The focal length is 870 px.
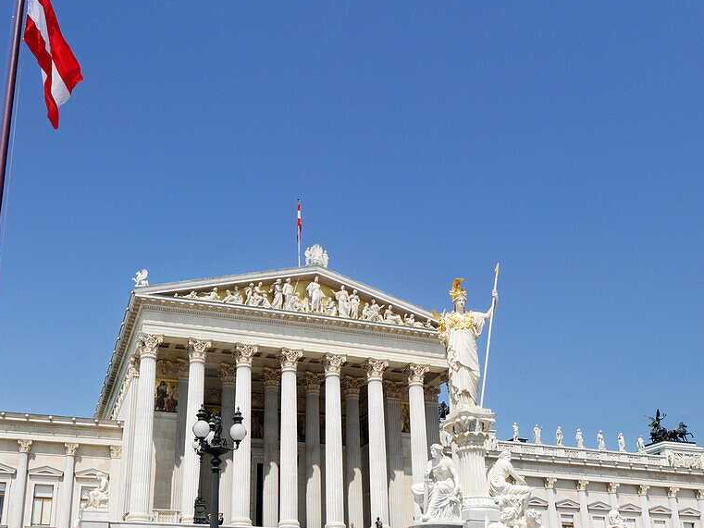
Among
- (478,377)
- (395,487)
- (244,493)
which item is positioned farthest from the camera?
(395,487)

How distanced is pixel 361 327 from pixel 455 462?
30.3 m

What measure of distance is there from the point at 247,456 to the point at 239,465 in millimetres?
741

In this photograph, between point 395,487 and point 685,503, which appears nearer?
point 395,487

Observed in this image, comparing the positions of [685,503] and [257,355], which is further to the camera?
[685,503]

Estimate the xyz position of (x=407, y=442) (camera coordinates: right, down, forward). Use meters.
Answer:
(3.53, 11.35, 55.65)

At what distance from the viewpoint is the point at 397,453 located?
173ft

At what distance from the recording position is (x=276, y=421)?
51702mm

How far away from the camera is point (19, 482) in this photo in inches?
1933

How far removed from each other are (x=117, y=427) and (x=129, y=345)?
16.3ft

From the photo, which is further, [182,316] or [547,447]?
[547,447]

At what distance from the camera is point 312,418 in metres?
53.5

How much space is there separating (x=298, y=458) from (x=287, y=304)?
10468 mm

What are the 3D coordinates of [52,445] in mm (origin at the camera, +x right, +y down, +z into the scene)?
(-17287, 10463, 50789)

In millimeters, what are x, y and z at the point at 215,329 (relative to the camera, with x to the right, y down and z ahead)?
(-7470, 3591, 47806)

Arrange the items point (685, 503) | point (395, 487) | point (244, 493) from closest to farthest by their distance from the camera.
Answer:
point (244, 493) < point (395, 487) < point (685, 503)

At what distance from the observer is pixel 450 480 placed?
1975 cm

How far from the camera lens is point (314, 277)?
51.3 metres

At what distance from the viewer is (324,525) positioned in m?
50.2

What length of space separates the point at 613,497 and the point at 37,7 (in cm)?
5421

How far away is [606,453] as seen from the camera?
6759 centimetres

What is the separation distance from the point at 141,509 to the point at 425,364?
18039 mm

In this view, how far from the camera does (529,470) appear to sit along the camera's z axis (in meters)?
60.1
